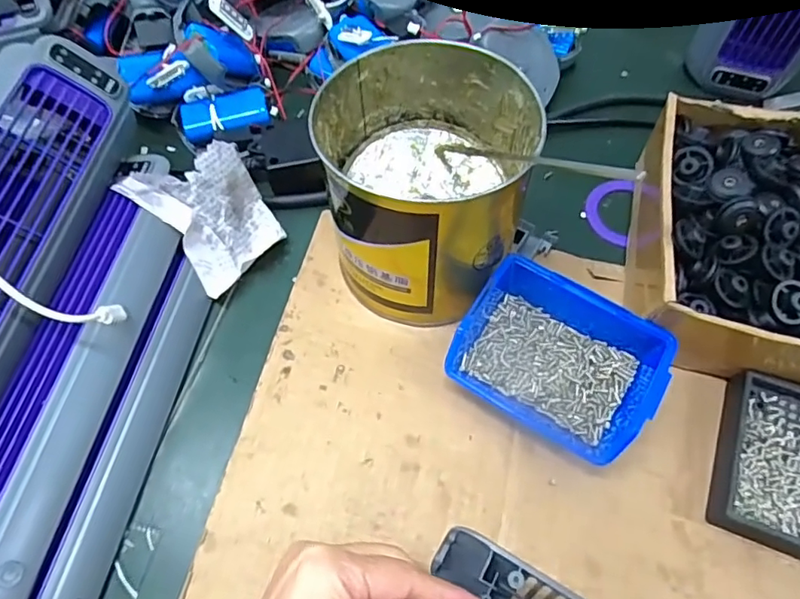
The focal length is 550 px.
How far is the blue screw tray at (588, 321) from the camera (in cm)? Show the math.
Edge pixels: (468, 310), (657, 412)
Real size ≈ 12.8 cm
Size in pixels = √((657 − 468)² + (412 − 310)²) = 215 px
Depth = focal length × real size / size in pixels = 550 × 12.8 / 215 = 32.7 cm
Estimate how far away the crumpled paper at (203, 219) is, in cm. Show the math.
Edge pixels: (129, 173), (231, 286)
Real size ≈ 10.3 cm
Size in pixels = √((231 − 129)² + (286 − 173)²) = 152 px
Depth = focal length × real size / size in pixels = 550 × 10.3 / 152 = 37.3 cm
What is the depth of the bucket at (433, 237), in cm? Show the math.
Edge pixels: (426, 39), (426, 325)
Real size ≈ 17.8 cm
Size in pixels = 325 − 39 = 286 px
Depth = focal length × real size / size in pixels = 550 × 17.8 / 286 = 34.2 cm
